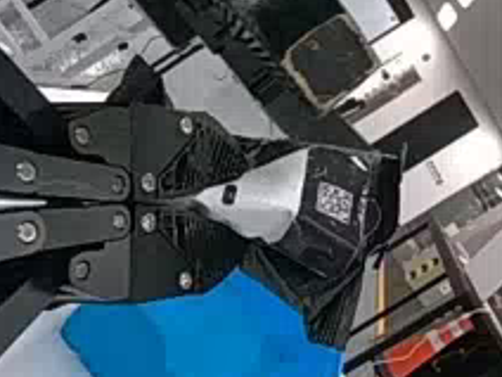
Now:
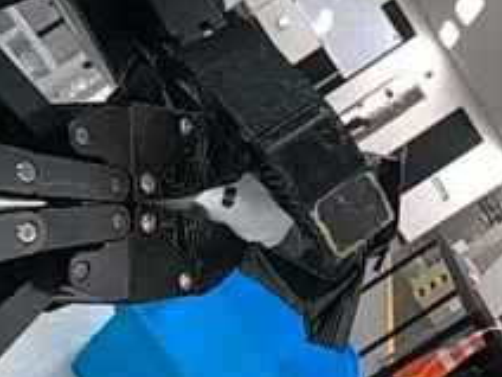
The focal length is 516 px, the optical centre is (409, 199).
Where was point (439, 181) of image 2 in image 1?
[433, 164]
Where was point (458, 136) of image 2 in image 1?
[453, 120]
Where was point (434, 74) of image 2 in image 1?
[431, 57]
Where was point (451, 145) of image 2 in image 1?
[446, 129]
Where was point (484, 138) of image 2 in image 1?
[479, 123]
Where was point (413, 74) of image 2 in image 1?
[410, 56]
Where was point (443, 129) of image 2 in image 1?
[439, 112]
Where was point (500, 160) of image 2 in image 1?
[495, 145]
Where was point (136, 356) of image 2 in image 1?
[123, 325]
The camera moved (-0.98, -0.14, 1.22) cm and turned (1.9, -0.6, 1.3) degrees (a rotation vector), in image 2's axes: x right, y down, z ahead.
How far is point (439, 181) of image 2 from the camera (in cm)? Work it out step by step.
In image 1: (433, 164)
Lens distortion: small
Corrected for the turn = (433, 164) rotated by (-1.9, 0.6, -1.3) degrees = (438, 181)
Shift in x = 438 − 439 = -1 px, too small to triangulate
Depth ≈ 705.0 cm
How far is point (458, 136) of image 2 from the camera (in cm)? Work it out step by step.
In image 1: (453, 120)
Lens distortion: small
Corrected for the turn = (453, 120) rotated by (-1.9, 0.6, -1.3) degrees = (457, 136)
Shift in x = 457 − 458 = -1 px, too small to triangulate
Depth ≈ 708.0 cm
